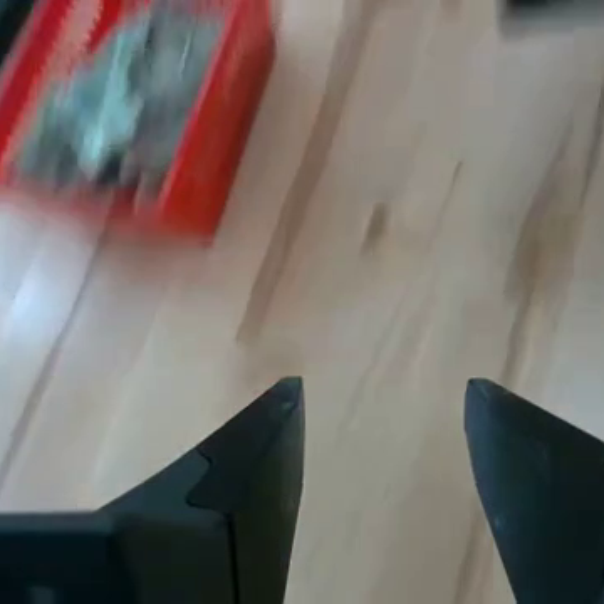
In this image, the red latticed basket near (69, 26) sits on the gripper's left.
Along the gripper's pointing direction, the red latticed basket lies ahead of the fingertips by 214 millimetres.
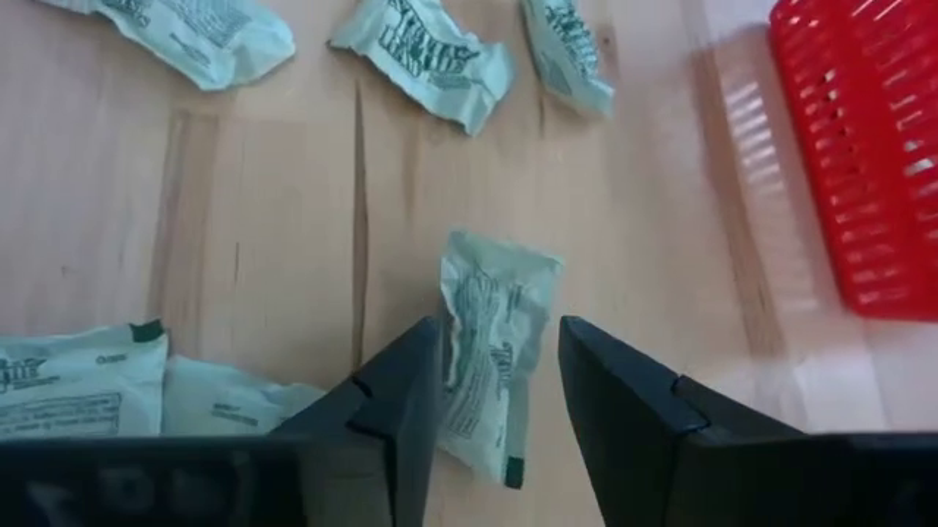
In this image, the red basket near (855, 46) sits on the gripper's right.
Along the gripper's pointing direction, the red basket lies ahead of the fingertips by 75 millimetres.
